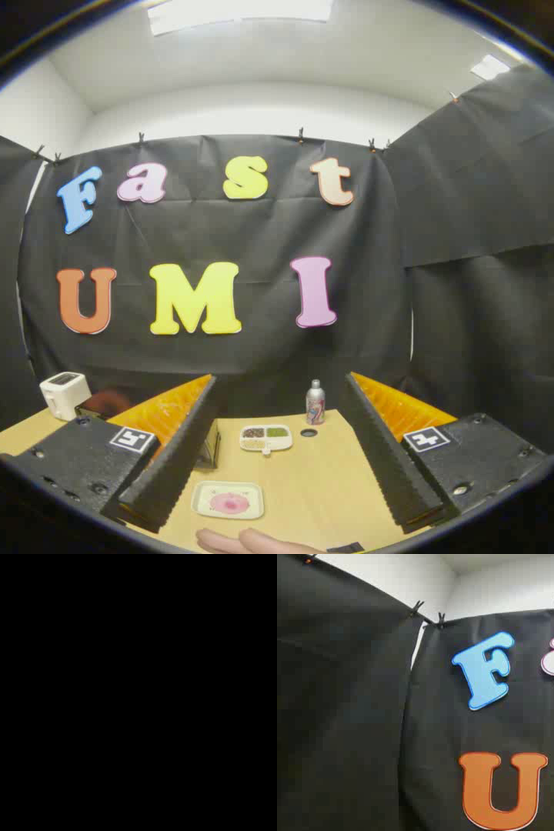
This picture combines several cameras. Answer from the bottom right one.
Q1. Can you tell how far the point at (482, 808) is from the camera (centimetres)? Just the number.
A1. 80.1

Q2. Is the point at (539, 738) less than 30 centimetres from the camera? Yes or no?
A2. No

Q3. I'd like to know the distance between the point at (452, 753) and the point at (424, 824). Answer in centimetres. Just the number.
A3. 30.4

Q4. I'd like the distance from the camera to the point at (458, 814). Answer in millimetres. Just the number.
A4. 842

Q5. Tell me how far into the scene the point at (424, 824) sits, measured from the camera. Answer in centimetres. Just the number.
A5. 89.0

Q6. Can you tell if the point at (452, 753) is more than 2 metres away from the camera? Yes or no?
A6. No

